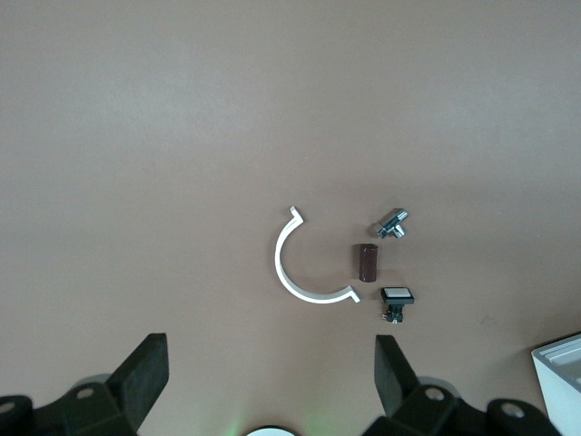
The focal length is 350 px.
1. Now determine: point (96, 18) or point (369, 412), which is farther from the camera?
Point (369, 412).
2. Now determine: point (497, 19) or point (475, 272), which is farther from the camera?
Point (475, 272).
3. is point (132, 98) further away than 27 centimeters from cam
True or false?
True.
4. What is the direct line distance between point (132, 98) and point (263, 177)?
23.7 centimeters.
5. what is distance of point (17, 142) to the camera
55.8 centimeters.
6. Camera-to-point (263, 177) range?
57.8 centimeters.
